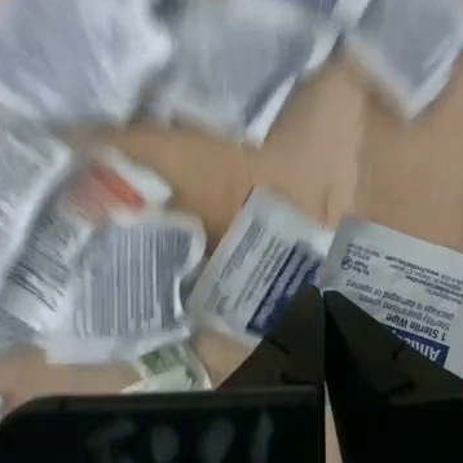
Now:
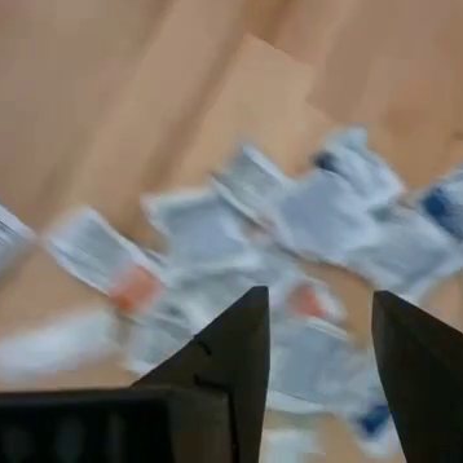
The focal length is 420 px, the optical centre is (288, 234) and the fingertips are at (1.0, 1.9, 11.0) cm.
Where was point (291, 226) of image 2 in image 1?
[19, 87]
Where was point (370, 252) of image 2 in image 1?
[167, 75]
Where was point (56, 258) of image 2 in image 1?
out of view
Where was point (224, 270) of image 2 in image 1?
out of view
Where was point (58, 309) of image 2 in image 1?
out of view
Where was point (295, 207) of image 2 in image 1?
[6, 54]
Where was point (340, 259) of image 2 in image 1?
[118, 104]
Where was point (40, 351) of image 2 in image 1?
out of view
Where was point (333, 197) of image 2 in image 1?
[74, 10]
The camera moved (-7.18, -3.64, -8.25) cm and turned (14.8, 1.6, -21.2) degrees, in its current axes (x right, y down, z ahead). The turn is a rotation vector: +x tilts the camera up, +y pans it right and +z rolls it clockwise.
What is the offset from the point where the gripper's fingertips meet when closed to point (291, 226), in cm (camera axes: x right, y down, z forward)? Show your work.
In image 1: (19, 87)
Lens distortion: small
With the camera's turn undone = (19, 87) rotated by (-14.8, -1.6, 21.2) degrees = (73, 115)
Disparity in x = 73 - 291 = -218 px
Pixels from centre = 73 - 288 = -215 px
Depth = (focal length · move right - pixels from centre · move ahead) / disparity = (420 · (-7.18) - (-215) · (-8.25)) / (-218) = (-3015.6 - 1773.75) / (-218) = -4789.35 / (-218) = 22.0 cm
Right of the camera = (x - centre x) · depth / focal length = (291 - 288) · 22.0 / 420 = 0.2 cm
Down from the camera = (y - centre y) · depth / focal length = (226 - 234) · 22.0 / 420 = -0.4 cm
From the fingertips = (right, down, depth) - fingertips = (0.2, -0.4, 22.0) - (1.0, 1.9, 11.0) = (-0.8, -2.3, 11.0) cm
If I closed now, would that point be between the fingertips? no
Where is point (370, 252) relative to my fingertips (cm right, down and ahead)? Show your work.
In image 1: (167, 75)
Lens distortion: small
With the camera's turn undone = (167, 75) rotated by (-14.8, -1.6, 21.2) degrees = (206, 155)
Disparity in x = 206 - 370 = -164 px
Pixels from centre = 206 - 288 = -82 px
Depth = (focal length · move right - pixels from centre · move ahead) / disparity = (420 · (-7.18) - (-82) · (-8.25)) / (-164) = (-3015.6 - 676.5) / (-164) = -3692.1 / (-164) = 22.5 cm
Right of the camera = (x - centre x) · depth / focal length = (370 - 288) · 22.5 / 420 = 4.4 cm
Down from the camera = (y - centre y) · depth / focal length = (252 - 234) · 22.5 / 420 = 1.0 cm
From the fingertips = (right, down, depth) - fingertips = (4.4, 1.0, 22.5) - (1.0, 1.9, 11.0) = (3.4, -0.9, 11.5) cm
If I closed now, would that point be between the fingertips? no
